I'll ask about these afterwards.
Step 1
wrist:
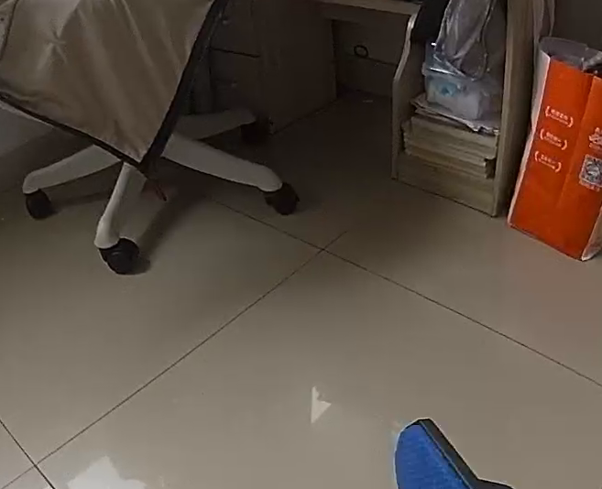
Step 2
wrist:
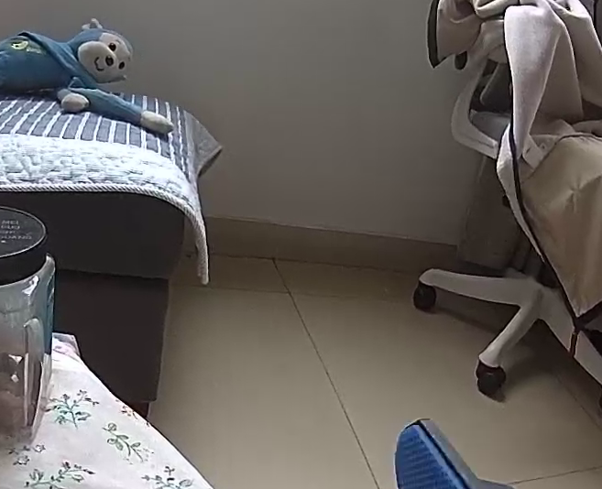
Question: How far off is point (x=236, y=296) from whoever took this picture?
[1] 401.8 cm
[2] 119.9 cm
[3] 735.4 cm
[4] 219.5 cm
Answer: 2

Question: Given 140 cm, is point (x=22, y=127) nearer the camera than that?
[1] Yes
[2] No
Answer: 1

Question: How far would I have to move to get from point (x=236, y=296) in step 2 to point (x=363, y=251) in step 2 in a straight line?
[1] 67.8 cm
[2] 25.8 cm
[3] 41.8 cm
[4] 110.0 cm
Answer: 3

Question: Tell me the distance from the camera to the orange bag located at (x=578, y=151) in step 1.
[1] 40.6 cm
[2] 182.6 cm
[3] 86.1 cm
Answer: 3

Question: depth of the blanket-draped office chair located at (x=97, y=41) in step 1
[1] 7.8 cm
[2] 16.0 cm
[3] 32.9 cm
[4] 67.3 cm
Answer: 4

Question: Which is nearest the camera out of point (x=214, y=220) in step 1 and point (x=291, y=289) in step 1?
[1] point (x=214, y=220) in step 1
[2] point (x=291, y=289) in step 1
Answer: 2

